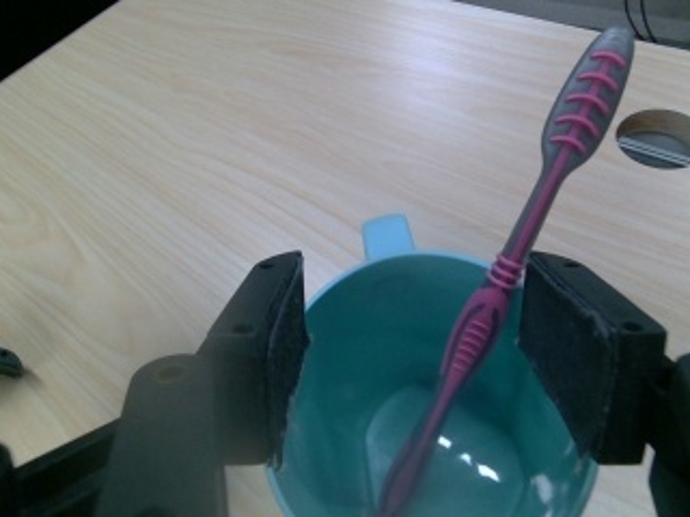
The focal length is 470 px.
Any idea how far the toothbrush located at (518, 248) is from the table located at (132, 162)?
roughly 33.8 centimetres

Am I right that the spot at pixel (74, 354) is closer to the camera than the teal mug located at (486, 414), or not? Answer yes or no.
no

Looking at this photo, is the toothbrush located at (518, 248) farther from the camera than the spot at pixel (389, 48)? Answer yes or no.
no

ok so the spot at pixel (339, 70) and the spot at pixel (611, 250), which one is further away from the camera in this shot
the spot at pixel (339, 70)

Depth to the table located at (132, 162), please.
roughly 36.5 centimetres

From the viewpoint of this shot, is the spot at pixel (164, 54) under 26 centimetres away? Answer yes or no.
no

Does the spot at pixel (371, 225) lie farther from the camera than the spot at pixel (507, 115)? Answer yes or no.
no

